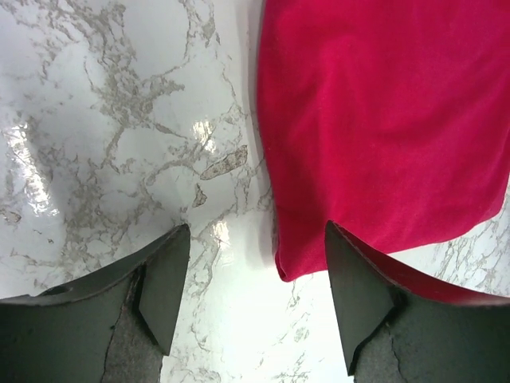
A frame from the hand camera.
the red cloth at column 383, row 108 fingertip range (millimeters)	100
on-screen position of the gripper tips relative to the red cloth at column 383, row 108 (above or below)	below
